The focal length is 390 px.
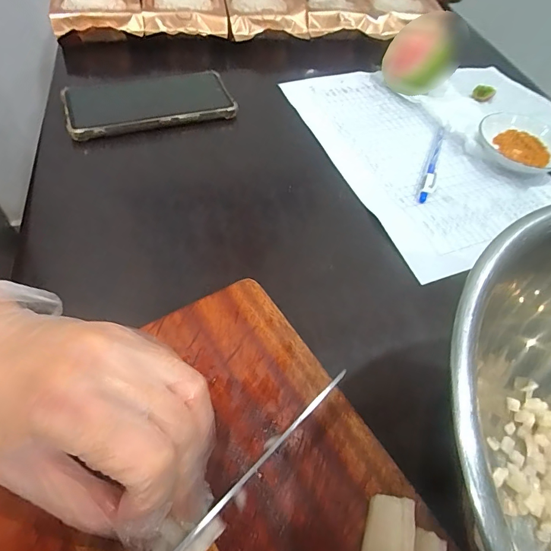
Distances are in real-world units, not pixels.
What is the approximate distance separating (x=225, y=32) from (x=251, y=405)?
17.77 inches

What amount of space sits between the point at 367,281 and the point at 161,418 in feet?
0.63

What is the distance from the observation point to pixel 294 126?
417mm

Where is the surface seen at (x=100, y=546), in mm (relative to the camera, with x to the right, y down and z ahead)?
(-77, 119, 172)

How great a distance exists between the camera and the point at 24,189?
94.5cm

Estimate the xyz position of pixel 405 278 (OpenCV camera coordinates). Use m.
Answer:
(0.101, 0.002, 0.303)

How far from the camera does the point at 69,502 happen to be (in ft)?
0.51

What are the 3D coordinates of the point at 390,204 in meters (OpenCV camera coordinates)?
(0.105, -0.064, 0.355)

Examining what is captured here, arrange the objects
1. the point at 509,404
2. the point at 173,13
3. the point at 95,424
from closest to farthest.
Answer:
the point at 95,424
the point at 509,404
the point at 173,13

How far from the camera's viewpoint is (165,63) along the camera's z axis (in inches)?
18.68

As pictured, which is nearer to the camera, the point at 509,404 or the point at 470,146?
the point at 509,404

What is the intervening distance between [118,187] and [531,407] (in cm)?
36.6

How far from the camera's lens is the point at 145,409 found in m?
0.15

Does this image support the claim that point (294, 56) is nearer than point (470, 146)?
No

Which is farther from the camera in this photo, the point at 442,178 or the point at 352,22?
the point at 352,22

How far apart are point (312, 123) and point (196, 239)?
19.2 cm

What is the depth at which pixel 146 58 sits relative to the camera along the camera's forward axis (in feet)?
1.57

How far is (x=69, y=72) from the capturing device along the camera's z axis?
0.46 metres

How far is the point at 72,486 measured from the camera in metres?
0.15

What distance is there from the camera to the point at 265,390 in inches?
8.66

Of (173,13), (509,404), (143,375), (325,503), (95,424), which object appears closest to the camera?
(95,424)

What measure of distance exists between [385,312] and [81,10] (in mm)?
474

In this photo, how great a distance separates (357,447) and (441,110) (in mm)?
385
